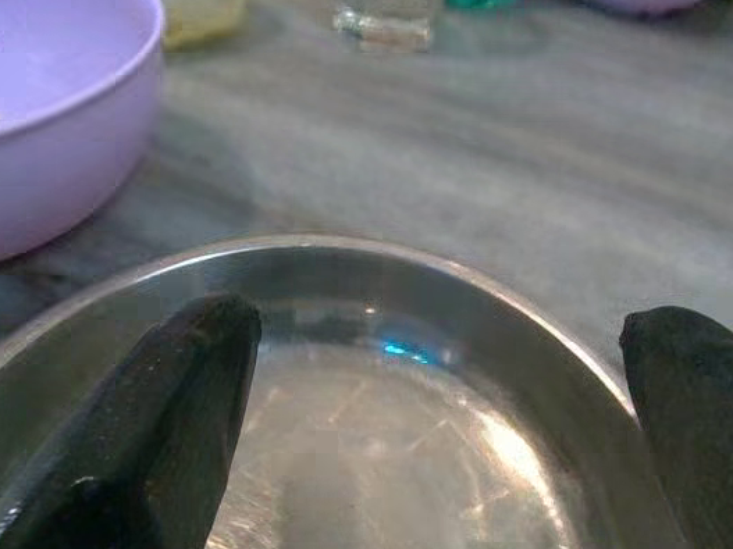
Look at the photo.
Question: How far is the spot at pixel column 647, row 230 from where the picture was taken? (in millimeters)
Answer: 223

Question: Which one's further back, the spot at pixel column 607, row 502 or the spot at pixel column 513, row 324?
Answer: spot at pixel column 513, row 324

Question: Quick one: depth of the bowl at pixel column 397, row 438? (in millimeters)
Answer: 142

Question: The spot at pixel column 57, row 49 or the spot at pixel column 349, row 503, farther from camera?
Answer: spot at pixel column 57, row 49

